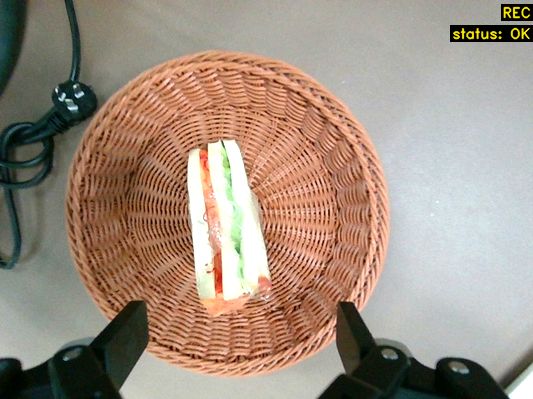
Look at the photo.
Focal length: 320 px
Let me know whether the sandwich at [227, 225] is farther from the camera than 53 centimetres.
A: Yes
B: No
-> B
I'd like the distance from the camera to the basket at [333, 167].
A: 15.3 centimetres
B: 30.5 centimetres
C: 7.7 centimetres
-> B
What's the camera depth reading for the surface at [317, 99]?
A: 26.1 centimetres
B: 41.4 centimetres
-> A
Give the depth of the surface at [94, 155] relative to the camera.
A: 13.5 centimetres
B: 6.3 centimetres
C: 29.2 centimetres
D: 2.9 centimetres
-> C
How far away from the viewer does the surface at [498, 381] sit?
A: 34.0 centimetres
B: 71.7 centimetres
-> A
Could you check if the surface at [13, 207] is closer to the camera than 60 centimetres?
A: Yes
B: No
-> A
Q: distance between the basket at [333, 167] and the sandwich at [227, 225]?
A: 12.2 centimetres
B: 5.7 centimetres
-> A
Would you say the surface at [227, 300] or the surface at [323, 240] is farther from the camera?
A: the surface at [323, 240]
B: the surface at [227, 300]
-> A
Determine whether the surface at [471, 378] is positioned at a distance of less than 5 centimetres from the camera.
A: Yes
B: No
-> B
